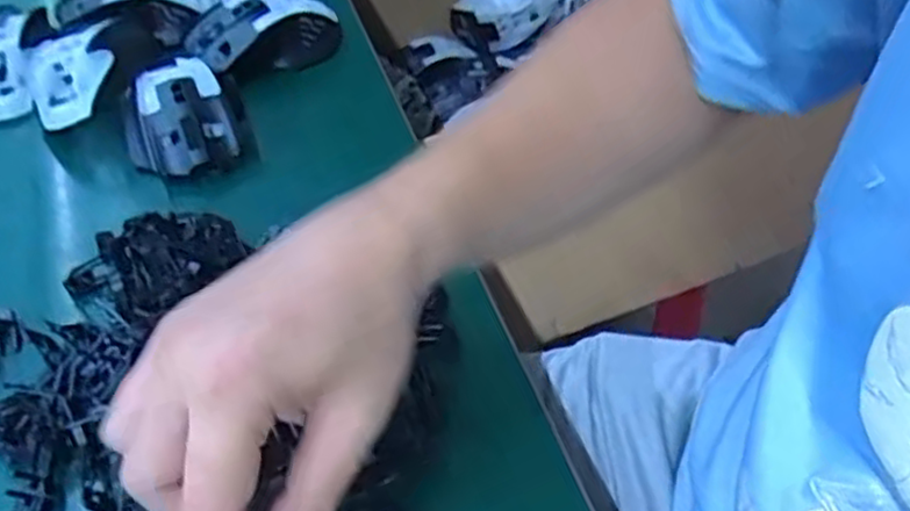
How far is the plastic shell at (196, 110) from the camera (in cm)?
53.1
